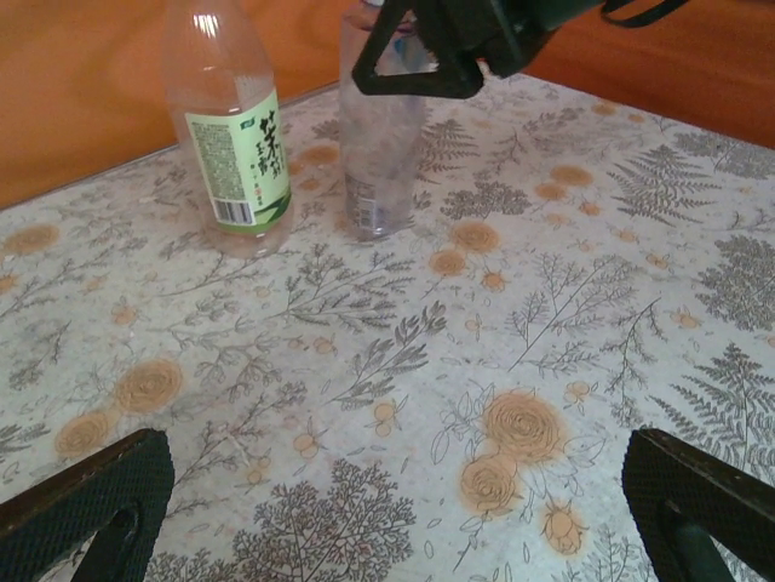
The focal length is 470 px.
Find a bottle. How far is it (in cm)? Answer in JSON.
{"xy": [216, 67], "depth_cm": 27.1}
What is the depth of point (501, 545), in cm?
21.9
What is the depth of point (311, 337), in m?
0.309
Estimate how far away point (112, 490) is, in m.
0.076
